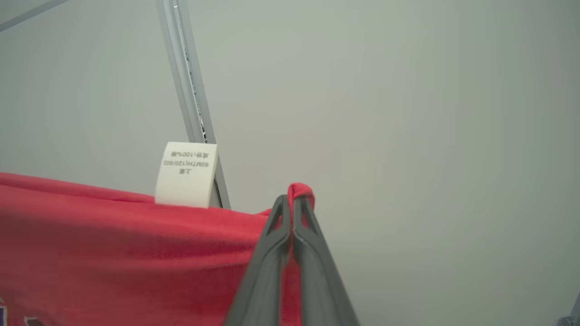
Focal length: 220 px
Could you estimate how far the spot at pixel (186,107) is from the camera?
54.5 centimetres
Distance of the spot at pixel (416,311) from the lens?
62.1 centimetres
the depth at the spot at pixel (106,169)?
63.9 centimetres
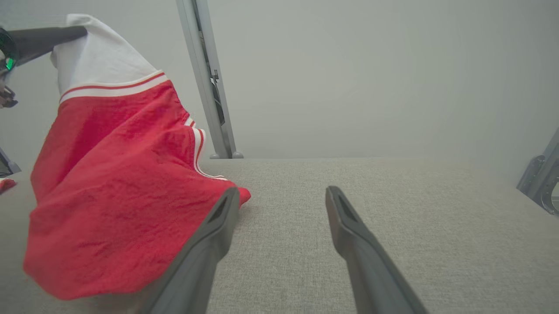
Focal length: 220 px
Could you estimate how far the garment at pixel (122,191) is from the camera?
17.7 centimetres
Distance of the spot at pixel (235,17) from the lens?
54.5 centimetres
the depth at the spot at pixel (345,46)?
54.7 centimetres
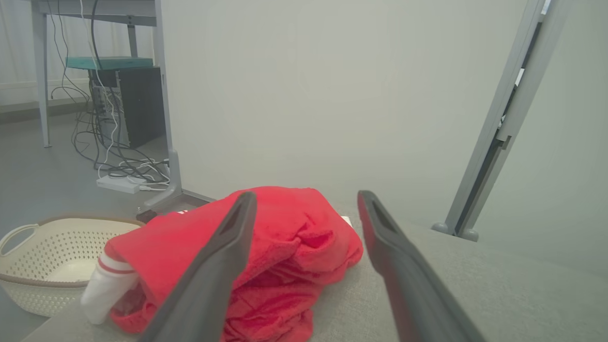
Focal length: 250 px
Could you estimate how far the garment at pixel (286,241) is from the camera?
18.5 centimetres
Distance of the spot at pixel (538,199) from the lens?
58.8 centimetres
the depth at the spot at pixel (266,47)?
71.4 centimetres
